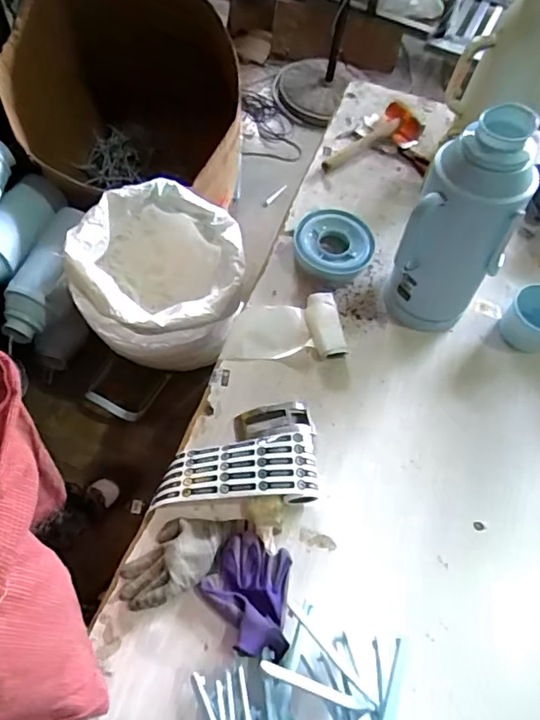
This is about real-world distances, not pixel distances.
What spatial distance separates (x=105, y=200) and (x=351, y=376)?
0.64 m

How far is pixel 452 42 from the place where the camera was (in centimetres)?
205.1

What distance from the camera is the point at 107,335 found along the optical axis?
44.87 inches

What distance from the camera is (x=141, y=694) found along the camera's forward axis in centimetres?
70.3

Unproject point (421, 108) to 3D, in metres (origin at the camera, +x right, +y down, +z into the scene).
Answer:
(0.345, -0.574, 1.245)

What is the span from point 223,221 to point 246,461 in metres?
0.57

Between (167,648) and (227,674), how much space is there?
96mm

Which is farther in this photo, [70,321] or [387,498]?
[70,321]

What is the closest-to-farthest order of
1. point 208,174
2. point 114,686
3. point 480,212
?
point 114,686
point 480,212
point 208,174

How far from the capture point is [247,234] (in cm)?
201.1

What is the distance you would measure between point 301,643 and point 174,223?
2.855 feet

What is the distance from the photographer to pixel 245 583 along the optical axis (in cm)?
76.1

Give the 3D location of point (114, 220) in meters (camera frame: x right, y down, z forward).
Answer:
(-0.343, -0.308, 1.176)

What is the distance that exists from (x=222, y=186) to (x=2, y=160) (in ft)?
1.73

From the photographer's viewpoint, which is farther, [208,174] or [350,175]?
[208,174]

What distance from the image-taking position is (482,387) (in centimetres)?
95.9

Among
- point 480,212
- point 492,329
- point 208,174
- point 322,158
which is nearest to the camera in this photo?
point 480,212

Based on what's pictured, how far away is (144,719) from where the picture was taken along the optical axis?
69.0 centimetres

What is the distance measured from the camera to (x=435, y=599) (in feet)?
2.57

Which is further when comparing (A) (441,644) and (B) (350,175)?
(B) (350,175)

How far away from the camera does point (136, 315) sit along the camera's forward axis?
3.509 feet

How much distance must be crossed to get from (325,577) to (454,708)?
0.766 ft

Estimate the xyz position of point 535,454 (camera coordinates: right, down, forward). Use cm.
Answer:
(43.8, 15.6, 89.3)
